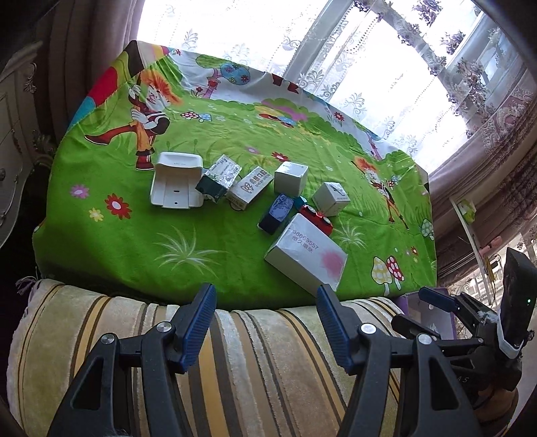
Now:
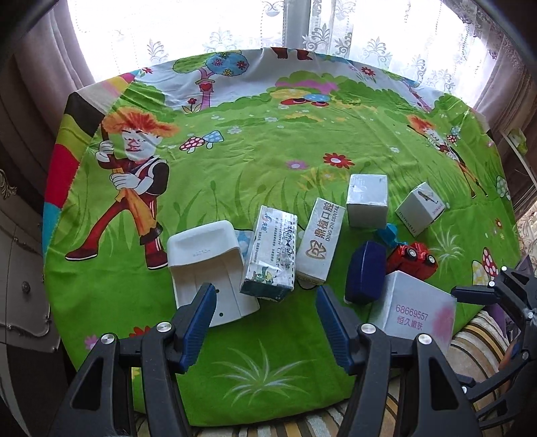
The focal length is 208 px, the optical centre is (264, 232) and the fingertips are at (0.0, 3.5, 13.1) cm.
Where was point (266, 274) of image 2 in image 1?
[216, 177]
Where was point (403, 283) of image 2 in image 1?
[301, 220]
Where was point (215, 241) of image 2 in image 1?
[189, 161]
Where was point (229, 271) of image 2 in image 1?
[189, 183]
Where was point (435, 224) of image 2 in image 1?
[343, 216]
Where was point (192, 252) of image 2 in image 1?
[173, 162]
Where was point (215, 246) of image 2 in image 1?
[189, 163]
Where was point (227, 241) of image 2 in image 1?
[196, 163]
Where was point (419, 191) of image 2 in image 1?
[331, 184]
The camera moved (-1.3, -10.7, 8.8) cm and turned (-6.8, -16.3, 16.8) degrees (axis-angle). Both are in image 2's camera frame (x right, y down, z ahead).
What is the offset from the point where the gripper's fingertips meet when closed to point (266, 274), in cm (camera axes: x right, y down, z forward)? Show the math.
Same point in image 1: (216, 177)
Lens distortion: small
With the camera's turn undone = (216, 177) rotated by (6.8, 16.3, -16.8) degrees = (257, 160)
Shift in y = 160 - 274 = -114 px
Pixels from centre = 160 - 232 = -72 px
Depth = (focal length * move down - pixels from centre * move ahead) / shift = (208 * (-10.7) - (-72) * 8.8) / (-114) = (-2225.6 - (-633.6)) / (-114) = -1592 / (-114) = 14.0 cm
Right of the camera = (x - centre x) * depth / focal length = (266 - 264) * 14.0 / 208 = 0.1 cm
Down from the camera = (y - centre y) * depth / focal length = (274 - 232) * 14.0 / 208 = 2.8 cm
Offset = (right, down, depth) - fingertips = (0.1, 2.8, 14.0) - (0.0, 3.5, 13.1) = (0.1, -0.7, 0.9) cm
Between the fingers? maybe
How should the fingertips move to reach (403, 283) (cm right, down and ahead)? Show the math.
Same point in image 1: (301, 220)
Lens distortion: too large to triangulate
Depth by eye: about 13.8 cm
Right of the camera: about 11.3 cm
Down from the camera: about 4.2 cm
Offset = (right, down, depth) - fingertips = (11.3, 4.2, 13.8) - (0.0, 3.5, 13.1) = (11.3, 0.7, 0.7) cm
Between the fingers? no
